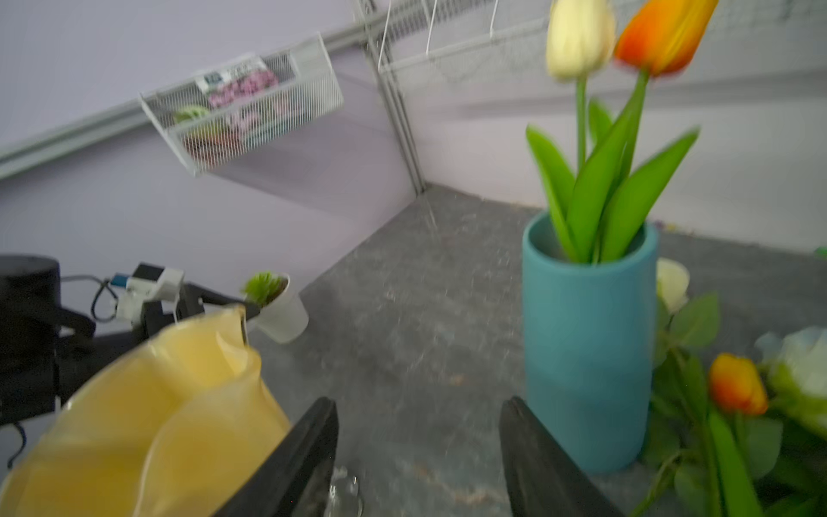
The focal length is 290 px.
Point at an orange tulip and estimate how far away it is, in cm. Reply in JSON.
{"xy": [736, 388], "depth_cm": 23.3}
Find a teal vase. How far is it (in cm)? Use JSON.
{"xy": [590, 307], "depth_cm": 15.8}
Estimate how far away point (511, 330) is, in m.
0.40
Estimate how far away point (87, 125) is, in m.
0.41
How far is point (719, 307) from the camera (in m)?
0.33
